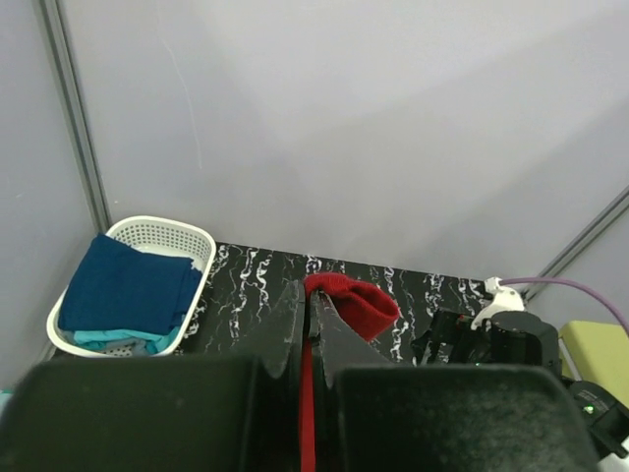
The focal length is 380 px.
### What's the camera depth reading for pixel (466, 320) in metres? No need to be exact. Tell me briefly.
Approximately 0.55 meters.

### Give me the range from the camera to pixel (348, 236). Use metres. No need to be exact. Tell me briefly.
About 0.99 meters from the camera.

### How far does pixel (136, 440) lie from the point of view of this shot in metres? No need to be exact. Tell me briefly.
Its depth is about 0.03 meters.

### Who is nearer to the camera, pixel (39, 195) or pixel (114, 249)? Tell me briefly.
Looks like pixel (39, 195).

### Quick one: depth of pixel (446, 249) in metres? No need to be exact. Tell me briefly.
About 1.02 meters.

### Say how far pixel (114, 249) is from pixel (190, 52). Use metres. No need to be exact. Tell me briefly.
roughly 0.43 meters

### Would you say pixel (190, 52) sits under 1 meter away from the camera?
yes

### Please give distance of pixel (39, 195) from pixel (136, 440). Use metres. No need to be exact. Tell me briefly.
Around 0.81 meters, point to point.

